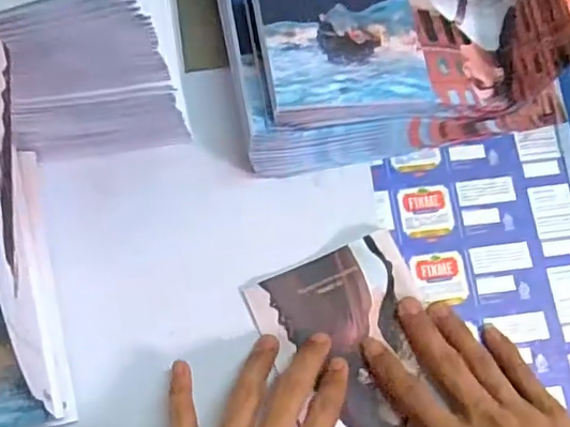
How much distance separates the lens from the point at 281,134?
0.393 metres

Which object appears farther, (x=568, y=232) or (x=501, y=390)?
(x=568, y=232)

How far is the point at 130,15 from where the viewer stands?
0.325m

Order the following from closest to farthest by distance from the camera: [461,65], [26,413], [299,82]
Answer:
[26,413], [299,82], [461,65]

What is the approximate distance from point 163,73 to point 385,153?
0.149m

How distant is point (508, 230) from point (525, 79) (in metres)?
0.101

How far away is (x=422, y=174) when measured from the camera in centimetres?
42.0

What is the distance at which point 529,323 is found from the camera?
0.375 meters

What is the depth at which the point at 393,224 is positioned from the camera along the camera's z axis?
407 mm

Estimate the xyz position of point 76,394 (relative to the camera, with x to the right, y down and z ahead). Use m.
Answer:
(-0.122, 0.108, 0.362)

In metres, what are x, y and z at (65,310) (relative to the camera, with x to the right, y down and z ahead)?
(-0.133, 0.061, 0.383)

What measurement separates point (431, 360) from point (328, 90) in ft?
0.567

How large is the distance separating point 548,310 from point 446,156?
126 millimetres

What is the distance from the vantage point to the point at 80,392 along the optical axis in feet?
1.192

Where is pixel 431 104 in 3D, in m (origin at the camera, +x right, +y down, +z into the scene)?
(0.093, -0.067, 0.390)

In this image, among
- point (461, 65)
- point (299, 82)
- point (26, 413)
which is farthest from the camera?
point (461, 65)

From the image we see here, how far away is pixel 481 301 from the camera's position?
1.253 ft

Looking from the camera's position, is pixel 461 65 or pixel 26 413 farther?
pixel 461 65

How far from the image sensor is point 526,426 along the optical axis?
31.7 cm

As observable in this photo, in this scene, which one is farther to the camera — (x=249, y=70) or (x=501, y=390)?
(x=249, y=70)

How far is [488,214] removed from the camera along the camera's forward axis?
0.406m

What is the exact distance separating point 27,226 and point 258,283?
14.4 centimetres

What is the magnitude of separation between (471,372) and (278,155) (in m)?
0.182
